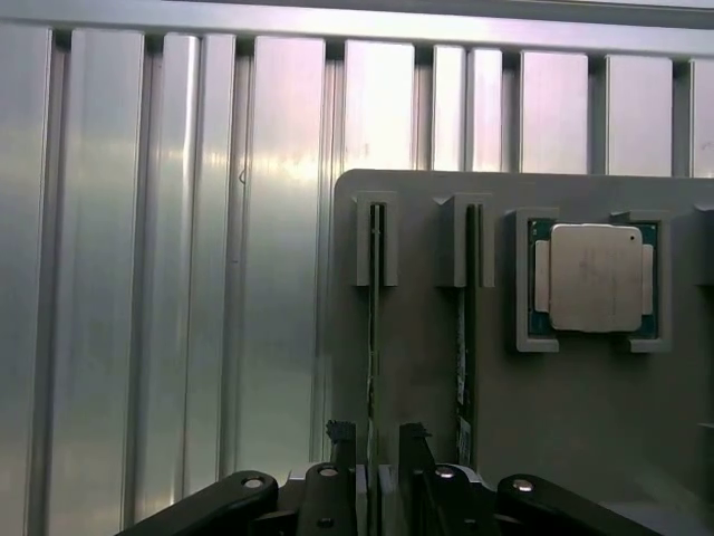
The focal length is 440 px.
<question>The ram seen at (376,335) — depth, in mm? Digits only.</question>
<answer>171</answer>
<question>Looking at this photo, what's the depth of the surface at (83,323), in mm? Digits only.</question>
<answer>186</answer>
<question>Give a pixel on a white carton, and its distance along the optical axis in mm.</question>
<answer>No white carton in view.</answer>
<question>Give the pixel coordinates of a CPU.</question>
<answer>(594,278)</answer>
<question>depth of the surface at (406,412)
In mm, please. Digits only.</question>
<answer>182</answer>
